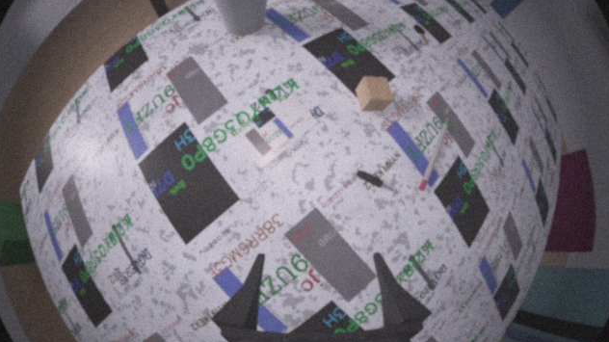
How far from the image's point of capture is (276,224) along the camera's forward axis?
21.4 centimetres

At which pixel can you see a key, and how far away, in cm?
(421, 33), 30.2 cm

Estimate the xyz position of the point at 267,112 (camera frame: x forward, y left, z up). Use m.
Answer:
(0.236, 0.043, 0.069)

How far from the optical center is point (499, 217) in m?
0.253

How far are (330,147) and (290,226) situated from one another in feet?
0.324

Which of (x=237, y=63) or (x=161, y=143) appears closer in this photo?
(x=161, y=143)

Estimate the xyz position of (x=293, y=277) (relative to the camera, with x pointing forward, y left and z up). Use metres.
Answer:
(0.205, 0.012, -0.115)

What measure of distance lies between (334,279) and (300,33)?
1.096 feet

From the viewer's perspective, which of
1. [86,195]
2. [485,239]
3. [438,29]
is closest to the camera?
[86,195]

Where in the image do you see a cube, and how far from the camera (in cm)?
(374, 93), 22.2 cm

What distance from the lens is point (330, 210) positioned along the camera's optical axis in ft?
0.734

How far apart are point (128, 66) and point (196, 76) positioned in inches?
5.90

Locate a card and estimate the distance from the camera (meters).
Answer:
(275,129), 0.233 meters

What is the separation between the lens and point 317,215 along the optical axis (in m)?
0.221

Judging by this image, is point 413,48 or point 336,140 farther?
point 413,48

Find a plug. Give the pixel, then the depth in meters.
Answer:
(373, 180), 0.226 meters

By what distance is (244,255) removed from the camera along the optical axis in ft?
0.670

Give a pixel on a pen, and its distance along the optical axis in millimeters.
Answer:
(434,157), 245 millimeters

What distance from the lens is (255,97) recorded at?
0.239m

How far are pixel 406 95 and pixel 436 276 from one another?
0.259 metres

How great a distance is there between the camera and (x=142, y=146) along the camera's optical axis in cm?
21.1

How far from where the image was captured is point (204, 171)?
216mm
